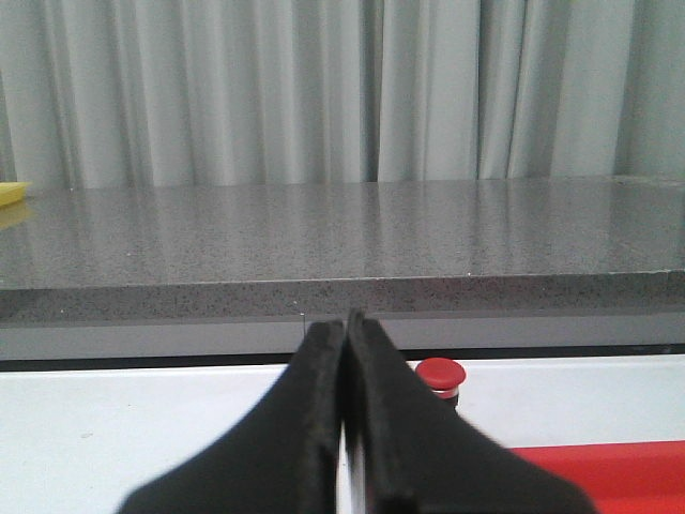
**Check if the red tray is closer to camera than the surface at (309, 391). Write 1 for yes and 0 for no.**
0

